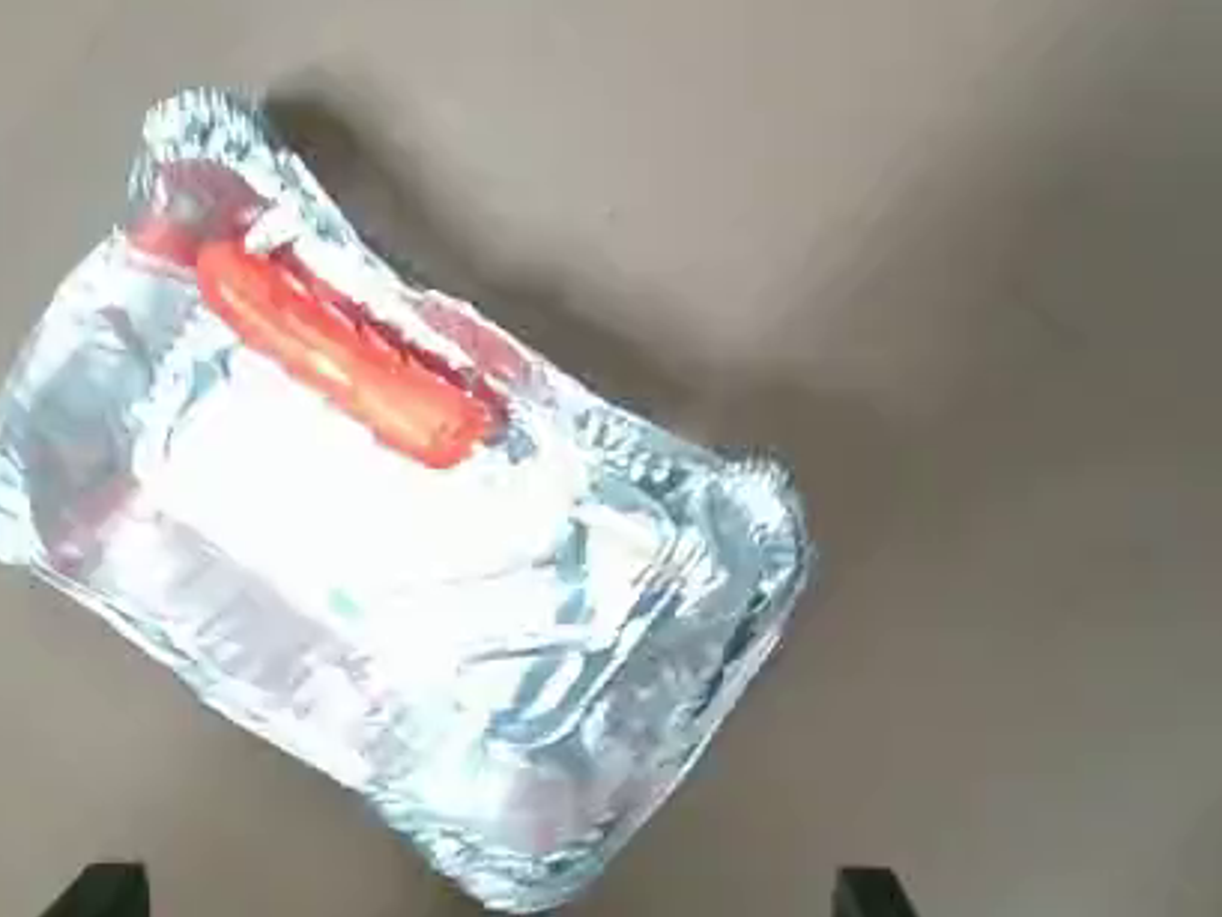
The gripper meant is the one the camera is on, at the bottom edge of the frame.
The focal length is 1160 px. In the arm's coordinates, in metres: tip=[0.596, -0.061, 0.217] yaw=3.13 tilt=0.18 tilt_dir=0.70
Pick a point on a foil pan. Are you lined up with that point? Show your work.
Foil pan: pixel (631, 646)
Going straight down, the gripper lands at: (633, 523)
Error right in the picture ≈ 0.000 m
Error up in the picture ≈ -0.039 m
Picture right, in the arm's axes = (cos(yaw), sin(yaw)) = (cos(3.13), sin(3.13)) = (-1.000, 0.012)
Picture up, in the arm's axes = (-sin(yaw), cos(yaw)) = (-0.012, -1.000)
Move = error right × picture right + error up × picture up = 0.000 × (-1.000, 0.012) + (-0.039) × (-0.012, -1.000) = (0.000, 0.039) m
New position = tip + move = (0.596, -0.061) + (0.000, 0.039) = (0.596, -0.022) m
Distance to move = √(0.000² + 0.039²) = 0.039 m
Lined up (within 0.02 m)? 0.039 ≥ 0.02, so no
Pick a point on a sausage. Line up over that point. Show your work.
Sausage: pixel (348, 350)
Going straight down, the gripper lands at: (633, 523)
Error right in the picture ≈ -0.083 m
Error up in the picture ≈ 0.050 m
Picture right, in the arm's axes = (cos(yaw), sin(yaw)) = (cos(3.13), sin(3.13)) = (-1.000, 0.012)
Picture up, in the arm's axes = (-sin(yaw), cos(yaw)) = (-0.012, -1.000)
Move = error right × picture right + error up × picture up = -0.083 × (-1.000, 0.012) + 0.050 × (-0.012, -1.000) = (0.082, -0.051) m
New position = tip + move = (0.596, -0.061) + (0.082, -0.051) = (0.678, -0.112) m
Distance to move = √(0.082² + (-0.051)²) = 0.097 m
Already lined up (within 0.02 m)? 0.097 ≥ 0.02, so no
